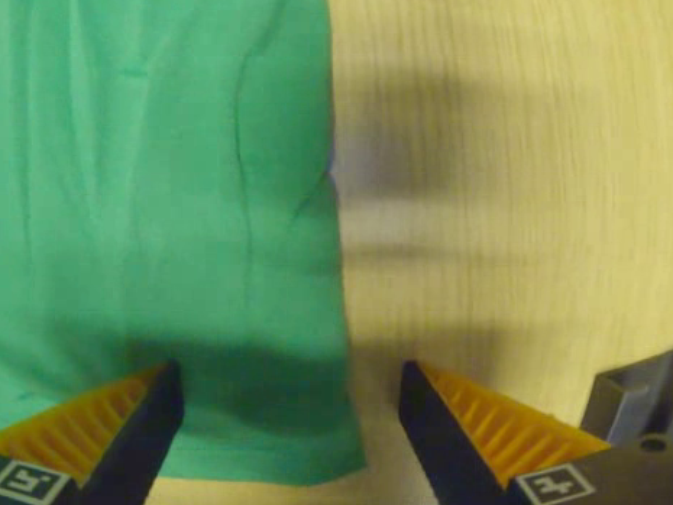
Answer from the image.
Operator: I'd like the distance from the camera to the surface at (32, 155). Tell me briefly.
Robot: 4.2 inches or so.
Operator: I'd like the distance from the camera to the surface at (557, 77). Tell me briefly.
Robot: 4.9 inches or so.
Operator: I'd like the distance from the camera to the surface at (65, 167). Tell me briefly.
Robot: 4.3 inches or so.
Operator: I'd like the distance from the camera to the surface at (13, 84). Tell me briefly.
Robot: 4.0 inches or so.
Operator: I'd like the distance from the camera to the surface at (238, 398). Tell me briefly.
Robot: 5.3 inches or so.
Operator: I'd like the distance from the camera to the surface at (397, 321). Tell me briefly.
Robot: 5.4 inches or so.
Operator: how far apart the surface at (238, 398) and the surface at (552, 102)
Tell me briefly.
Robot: Somewhere around 5.6 inches.
